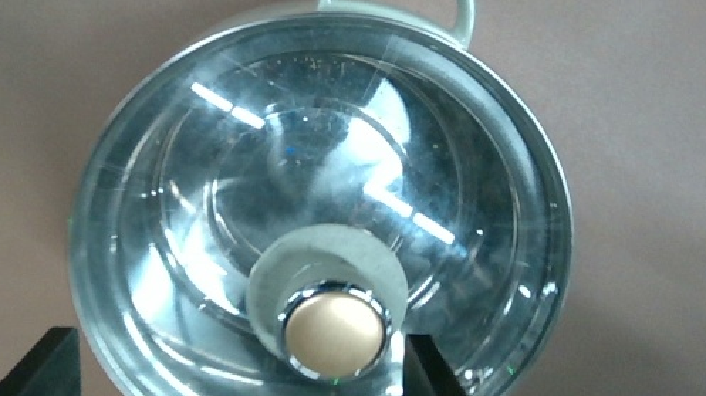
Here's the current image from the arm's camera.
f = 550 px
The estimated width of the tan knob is 0.04 m.
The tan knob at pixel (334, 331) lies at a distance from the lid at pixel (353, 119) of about 0.16 m.
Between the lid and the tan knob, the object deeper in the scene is the lid.
